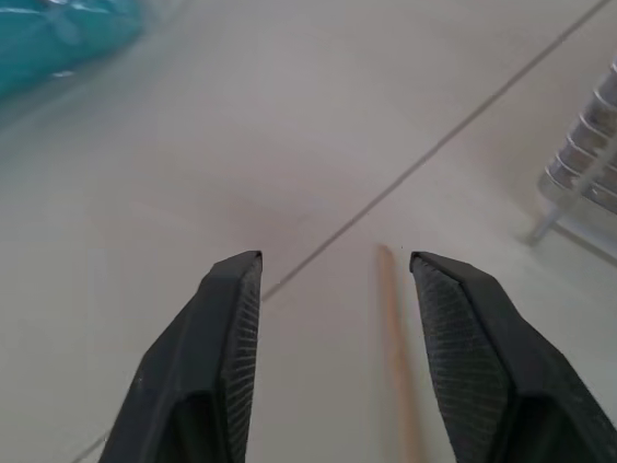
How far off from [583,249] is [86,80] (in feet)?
0.996

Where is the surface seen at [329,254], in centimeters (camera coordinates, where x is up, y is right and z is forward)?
(-1.1, 0.9, 19.6)

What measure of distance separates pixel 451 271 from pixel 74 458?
176 mm

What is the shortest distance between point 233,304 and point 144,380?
0.057ft

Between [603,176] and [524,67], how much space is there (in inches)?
4.33

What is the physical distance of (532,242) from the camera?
185 mm

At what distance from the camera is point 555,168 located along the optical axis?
0.527ft

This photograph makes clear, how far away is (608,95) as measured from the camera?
0.128m

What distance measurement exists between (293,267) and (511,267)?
92mm

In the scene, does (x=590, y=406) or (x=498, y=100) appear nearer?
(x=590, y=406)

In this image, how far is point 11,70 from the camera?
0.873 feet

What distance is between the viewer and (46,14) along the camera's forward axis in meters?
0.254

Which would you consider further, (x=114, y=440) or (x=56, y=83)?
(x=56, y=83)

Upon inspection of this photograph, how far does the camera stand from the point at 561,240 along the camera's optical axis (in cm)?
18.4

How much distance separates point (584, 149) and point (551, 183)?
21mm

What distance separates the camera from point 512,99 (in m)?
0.222

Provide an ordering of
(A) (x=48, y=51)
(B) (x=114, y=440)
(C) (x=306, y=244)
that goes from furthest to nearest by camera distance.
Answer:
(A) (x=48, y=51) → (C) (x=306, y=244) → (B) (x=114, y=440)

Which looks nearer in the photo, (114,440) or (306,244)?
(114,440)

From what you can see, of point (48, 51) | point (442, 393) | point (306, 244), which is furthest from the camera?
point (48, 51)

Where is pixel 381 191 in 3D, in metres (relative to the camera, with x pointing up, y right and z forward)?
(0.019, 0.035, 0.209)

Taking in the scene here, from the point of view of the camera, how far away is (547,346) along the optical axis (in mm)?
64

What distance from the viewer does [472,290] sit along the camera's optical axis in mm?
75

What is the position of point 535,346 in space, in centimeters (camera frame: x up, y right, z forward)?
(-1.7, 3.3, 6.4)
